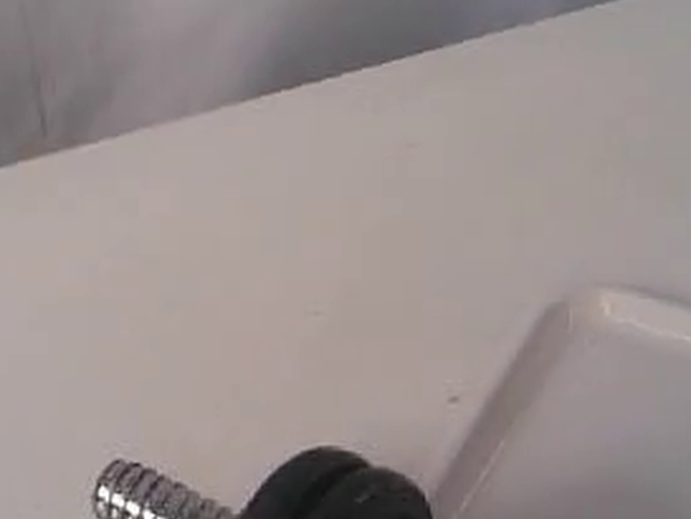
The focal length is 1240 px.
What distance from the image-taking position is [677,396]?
1.719 ft

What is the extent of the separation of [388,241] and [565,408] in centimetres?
13.5

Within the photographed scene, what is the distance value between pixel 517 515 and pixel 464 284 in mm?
140

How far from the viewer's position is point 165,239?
0.616 metres

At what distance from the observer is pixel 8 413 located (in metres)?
0.520

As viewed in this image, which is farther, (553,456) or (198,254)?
(198,254)

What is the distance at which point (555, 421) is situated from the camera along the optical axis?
1.682ft

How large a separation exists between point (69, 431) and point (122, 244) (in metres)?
0.129

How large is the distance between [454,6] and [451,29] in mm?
16

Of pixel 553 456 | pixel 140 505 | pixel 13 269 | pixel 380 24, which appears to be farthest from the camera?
pixel 380 24

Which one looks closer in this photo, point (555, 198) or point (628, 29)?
point (555, 198)

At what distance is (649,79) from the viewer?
733mm

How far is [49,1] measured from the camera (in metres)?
0.667

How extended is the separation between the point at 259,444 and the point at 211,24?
305 mm

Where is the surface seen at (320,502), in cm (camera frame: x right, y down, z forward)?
(-0.8, 7.3, 37.4)

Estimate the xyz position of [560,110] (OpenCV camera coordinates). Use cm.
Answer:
(11.8, -8.2, 70.9)

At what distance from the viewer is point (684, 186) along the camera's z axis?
0.646 m

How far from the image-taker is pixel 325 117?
70.4cm

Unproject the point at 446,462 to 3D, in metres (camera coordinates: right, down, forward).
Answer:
(0.039, 0.080, 0.496)

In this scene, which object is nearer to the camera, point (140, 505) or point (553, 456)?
point (140, 505)

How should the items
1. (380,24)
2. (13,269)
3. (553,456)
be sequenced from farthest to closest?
(380,24) → (13,269) → (553,456)

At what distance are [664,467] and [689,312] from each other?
94mm

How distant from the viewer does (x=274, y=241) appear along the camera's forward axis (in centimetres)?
61.3
